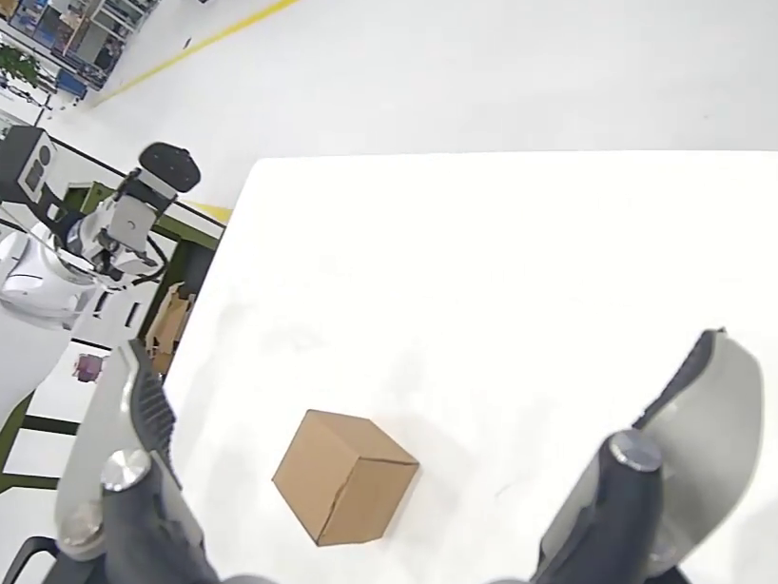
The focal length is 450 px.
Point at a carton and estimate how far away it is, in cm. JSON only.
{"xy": [346, 476], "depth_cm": 36.4}
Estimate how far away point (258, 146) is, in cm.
226.4
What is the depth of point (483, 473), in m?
0.373
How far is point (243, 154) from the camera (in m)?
2.332
